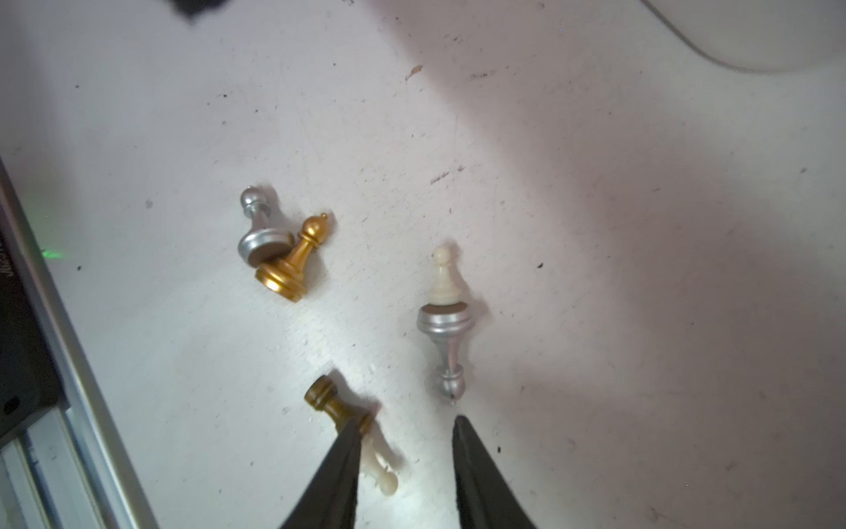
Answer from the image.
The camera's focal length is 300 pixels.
Question: How much up or down, in end-effector terms, separates the jaws' aim from the white pawn at x=443, y=280? Answer in a sentence.
Answer: The gripper-frame vertical offset from the gripper line to the white pawn at x=443, y=280 comes out to 2.2 centimeters up.

Question: Going 10 centimeters along the direction the fingers point: short of the white pawn at x=443, y=280 still?
Answer: no

Question: How far must the jaws travel forward to reach the level of the silver bishop at x=447, y=338? Answer in a sentence.
Answer: The silver bishop at x=447, y=338 lies ahead of the gripper tips, along the gripper axis, by 3.5 centimeters.

Question: Can you confirm the bronze rook at x=332, y=400 lies to the right of the end effector?
Answer: no

